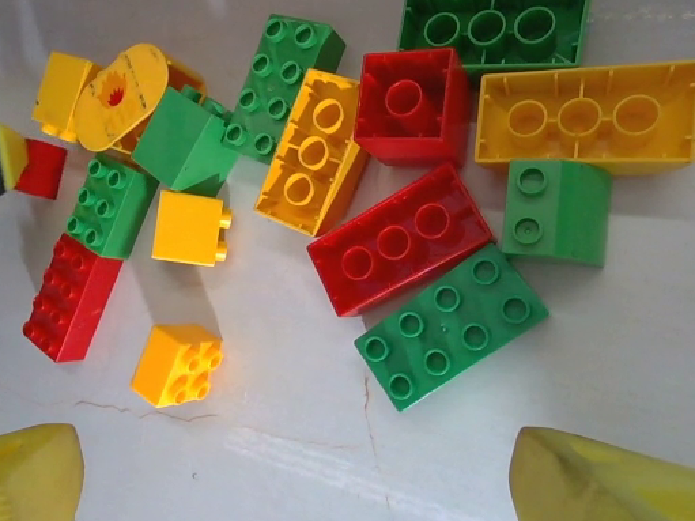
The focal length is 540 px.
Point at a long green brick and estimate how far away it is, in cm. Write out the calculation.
Location: (294, 44)
Edges: (258, 158), (310, 22)
Size in the image = sqrt((310 - 258)^2 + (158 - 22)^2) = 146 px
Physical size: about 6.1 cm
Depth = focal length * physical size / size in the image = 540 * 6.1 / 146 = 22.6 cm
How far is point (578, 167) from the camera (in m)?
0.169
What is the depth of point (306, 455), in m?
0.232
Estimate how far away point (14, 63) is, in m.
0.352
